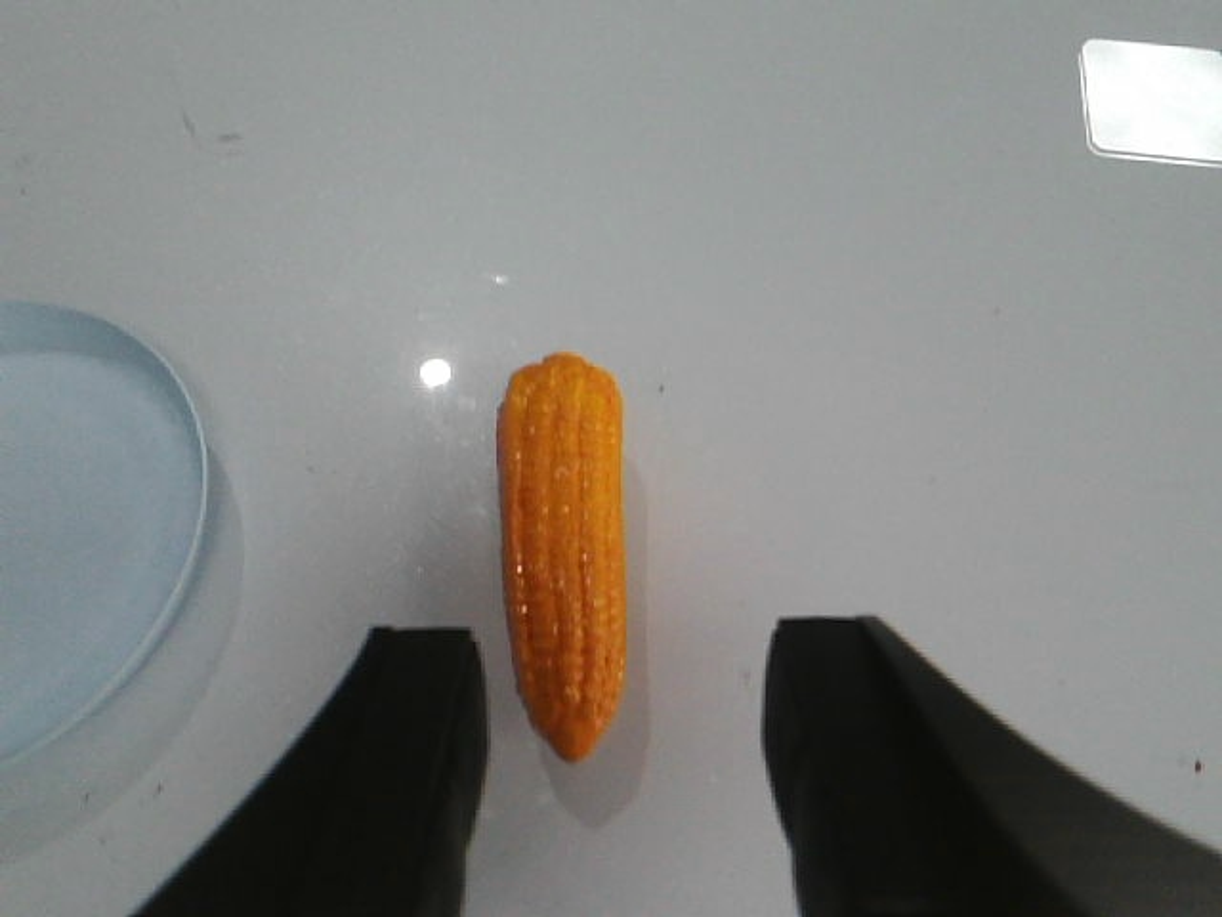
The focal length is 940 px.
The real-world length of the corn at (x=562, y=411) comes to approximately 5.5 inches.
